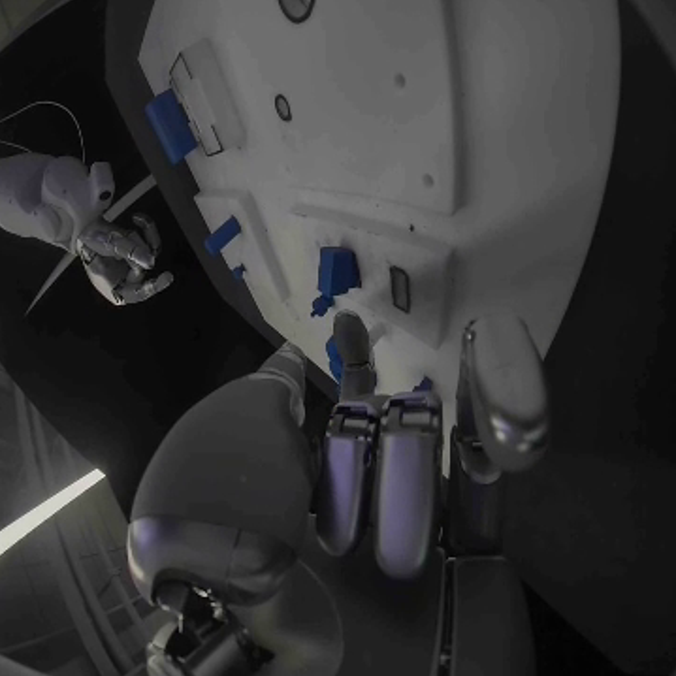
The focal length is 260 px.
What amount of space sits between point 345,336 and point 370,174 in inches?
2.45

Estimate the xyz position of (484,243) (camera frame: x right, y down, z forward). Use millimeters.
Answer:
(59, -31, 93)

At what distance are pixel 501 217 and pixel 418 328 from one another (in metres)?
0.069

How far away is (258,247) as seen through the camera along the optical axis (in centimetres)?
23.4

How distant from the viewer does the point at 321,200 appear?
15.3 centimetres

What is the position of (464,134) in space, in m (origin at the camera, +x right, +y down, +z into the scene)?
(0.045, -0.057, 0.075)

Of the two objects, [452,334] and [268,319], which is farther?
[268,319]

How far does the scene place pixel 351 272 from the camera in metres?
0.150

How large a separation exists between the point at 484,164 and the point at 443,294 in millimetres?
51

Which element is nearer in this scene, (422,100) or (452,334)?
(422,100)

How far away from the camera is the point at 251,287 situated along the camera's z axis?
14.92 inches

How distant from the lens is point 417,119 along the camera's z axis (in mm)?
76

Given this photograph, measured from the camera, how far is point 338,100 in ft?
0.301

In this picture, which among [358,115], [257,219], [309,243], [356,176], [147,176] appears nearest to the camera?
[358,115]

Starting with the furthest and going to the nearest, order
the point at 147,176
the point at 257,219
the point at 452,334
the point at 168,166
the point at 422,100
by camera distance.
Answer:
the point at 147,176
the point at 168,166
the point at 257,219
the point at 452,334
the point at 422,100

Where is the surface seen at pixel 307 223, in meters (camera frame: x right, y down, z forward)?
(-0.019, -0.061, 0.162)

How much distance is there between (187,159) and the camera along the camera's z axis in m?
0.262

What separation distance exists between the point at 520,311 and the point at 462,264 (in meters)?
0.030

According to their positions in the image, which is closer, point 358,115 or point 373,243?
point 358,115

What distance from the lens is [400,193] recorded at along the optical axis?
101 mm

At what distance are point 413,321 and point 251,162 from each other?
154 mm

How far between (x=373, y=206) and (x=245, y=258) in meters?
0.197

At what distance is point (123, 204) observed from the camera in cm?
86.5
